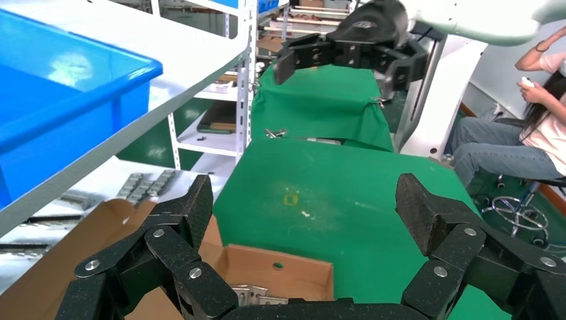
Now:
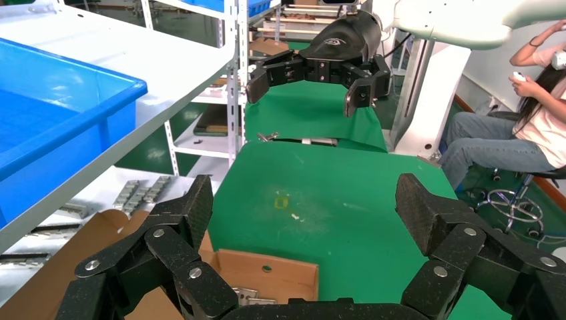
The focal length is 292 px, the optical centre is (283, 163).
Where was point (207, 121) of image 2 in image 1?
[212, 118]
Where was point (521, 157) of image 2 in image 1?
[529, 164]
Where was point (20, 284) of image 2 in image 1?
[18, 275]
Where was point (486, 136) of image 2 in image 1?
[493, 142]
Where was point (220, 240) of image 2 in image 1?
[229, 235]
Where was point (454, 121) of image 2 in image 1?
[460, 125]
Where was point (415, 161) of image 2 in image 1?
[426, 162]
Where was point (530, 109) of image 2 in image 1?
[538, 116]
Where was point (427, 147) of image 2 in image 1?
[432, 151]
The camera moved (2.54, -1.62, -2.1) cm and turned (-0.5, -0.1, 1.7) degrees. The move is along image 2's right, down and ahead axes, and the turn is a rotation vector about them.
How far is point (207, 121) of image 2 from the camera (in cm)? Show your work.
In image 1: (212, 118)
Lens distortion: small
Corrected for the turn = (212, 118) rotated by (0.5, 0.1, -1.7) degrees = (211, 118)
Disparity in x = 211 − 207 = 4 px, too small to triangulate
Estimated depth ≈ 179.3 cm
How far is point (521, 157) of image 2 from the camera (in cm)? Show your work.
In image 1: (529, 164)
Lens distortion: small
Corrected for the turn = (529, 164) rotated by (0.5, 0.1, -1.7) degrees = (530, 154)
Disparity in x = 530 − 521 = 9 px, too small to triangulate
Estimated depth ≈ 144.7 cm
